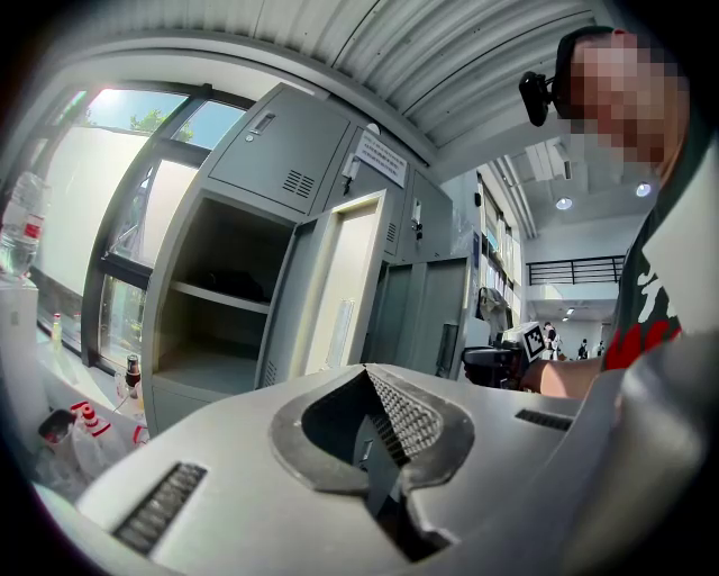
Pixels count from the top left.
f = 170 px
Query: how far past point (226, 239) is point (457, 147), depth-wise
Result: The gap is 657 millimeters.
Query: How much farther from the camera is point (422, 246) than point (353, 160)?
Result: Point (422, 246) is 151 millimeters farther back.
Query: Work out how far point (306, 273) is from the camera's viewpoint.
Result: 283 millimeters.
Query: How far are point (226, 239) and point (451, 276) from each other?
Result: ~726 millimeters
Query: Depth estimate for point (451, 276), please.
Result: Looks like 387 millimeters.
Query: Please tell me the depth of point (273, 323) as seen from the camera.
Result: 341 millimeters, roughly.
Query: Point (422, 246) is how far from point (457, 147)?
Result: About 1379 millimeters apart.
